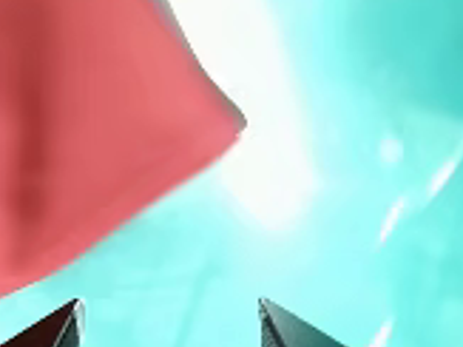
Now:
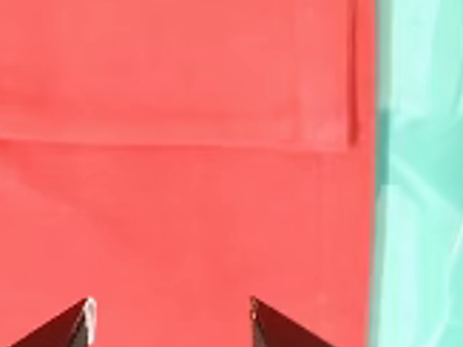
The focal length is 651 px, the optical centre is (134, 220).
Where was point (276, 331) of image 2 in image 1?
on the gripper
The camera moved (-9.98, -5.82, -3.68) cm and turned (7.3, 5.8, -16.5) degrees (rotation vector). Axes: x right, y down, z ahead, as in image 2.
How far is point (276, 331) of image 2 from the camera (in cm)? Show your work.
In image 1: it moves with the camera, so can't triangulate
Estimated depth: about 15.3 cm
